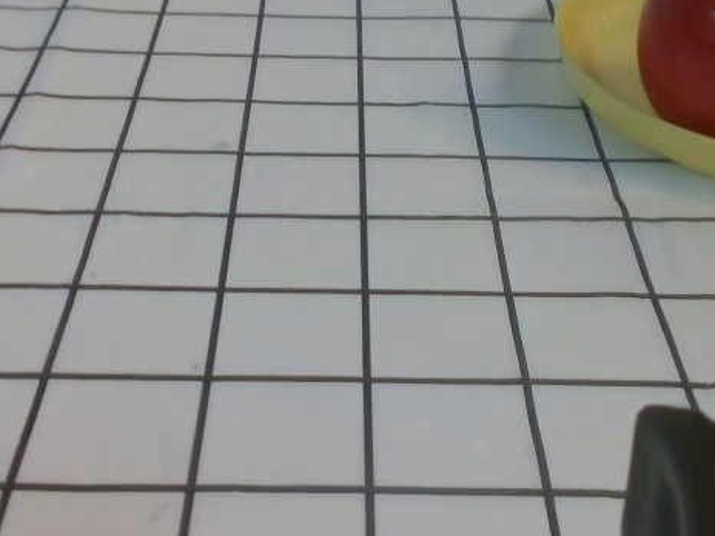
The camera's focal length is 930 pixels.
Input: Quick check: how far is the yellow plate at [603, 50] from the surface at [104, 475] in cm?
Output: Roughly 30.1 centimeters in a straight line.
Input: Quick check: how far is the surface at [25, 5] from the surface at [333, 164] in cm?
Output: Roughly 20.2 centimeters in a straight line.
Input: Quick check: how far is the surface at [463, 54] from the surface at [418, 356] in cm?
Output: Roughly 19.8 centimeters in a straight line.
Input: Quick check: how far is the surface at [147, 120] from the surface at [603, 287] in cm?
Output: Roughly 19.7 centimeters in a straight line.
